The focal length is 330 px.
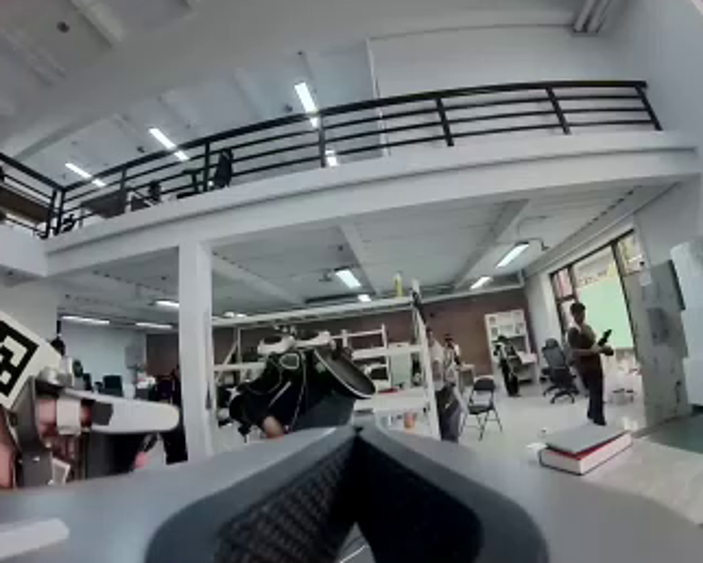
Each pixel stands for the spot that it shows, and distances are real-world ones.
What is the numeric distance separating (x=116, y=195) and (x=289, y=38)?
2984 millimetres

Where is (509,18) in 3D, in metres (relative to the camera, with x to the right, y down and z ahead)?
(1.983, -3.303, 3.184)

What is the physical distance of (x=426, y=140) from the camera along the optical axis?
3.02 m

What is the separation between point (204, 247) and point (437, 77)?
3.14m

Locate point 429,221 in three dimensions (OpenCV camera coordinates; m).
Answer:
(0.915, -0.708, 3.774)

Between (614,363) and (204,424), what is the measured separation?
18.966 feet

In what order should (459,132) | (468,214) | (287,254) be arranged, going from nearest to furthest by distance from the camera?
(459,132) → (468,214) → (287,254)

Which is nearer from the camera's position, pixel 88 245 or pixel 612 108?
pixel 612 108

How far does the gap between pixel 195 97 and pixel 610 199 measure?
22.657ft

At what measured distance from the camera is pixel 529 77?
3.09 metres

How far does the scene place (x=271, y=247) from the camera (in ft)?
13.42

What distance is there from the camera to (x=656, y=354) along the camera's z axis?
9.587 ft

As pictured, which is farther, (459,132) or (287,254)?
(287,254)

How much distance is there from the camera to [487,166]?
2680 mm

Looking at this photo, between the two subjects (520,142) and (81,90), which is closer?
(520,142)

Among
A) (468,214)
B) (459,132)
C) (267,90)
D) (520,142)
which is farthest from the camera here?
(267,90)

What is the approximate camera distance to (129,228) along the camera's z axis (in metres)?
3.09

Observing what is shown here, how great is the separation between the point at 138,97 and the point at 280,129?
2.36 m

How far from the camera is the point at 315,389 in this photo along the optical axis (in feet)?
5.97

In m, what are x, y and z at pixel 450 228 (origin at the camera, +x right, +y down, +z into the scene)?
(1.277, -0.685, 4.078)

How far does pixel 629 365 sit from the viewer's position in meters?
4.11

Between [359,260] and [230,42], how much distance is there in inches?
138.51

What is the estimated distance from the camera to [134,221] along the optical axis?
307.6 centimetres
